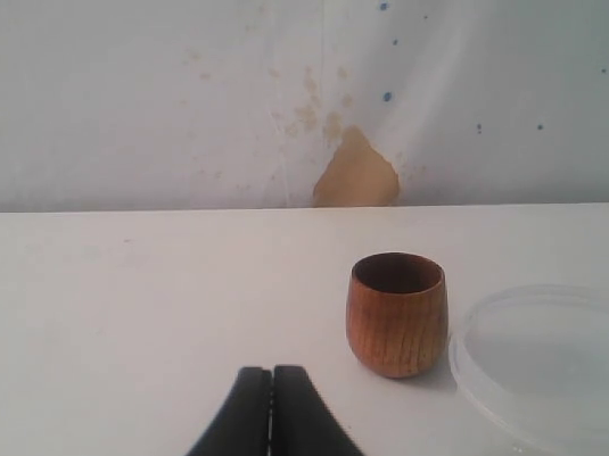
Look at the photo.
Query: the small wooden cup at (x=396, y=313) broader than 1.2 inches
Result: Yes.
Query: Distance of the small wooden cup at (x=396, y=313) relative to the frosted plastic cup at (x=548, y=364)? (Unit: inches)
Result: 5.2 inches or so.
Query: What's the depth to the frosted plastic cup at (x=548, y=364)? (Unit: inches)
Result: The camera is 16.4 inches from the frosted plastic cup at (x=548, y=364).
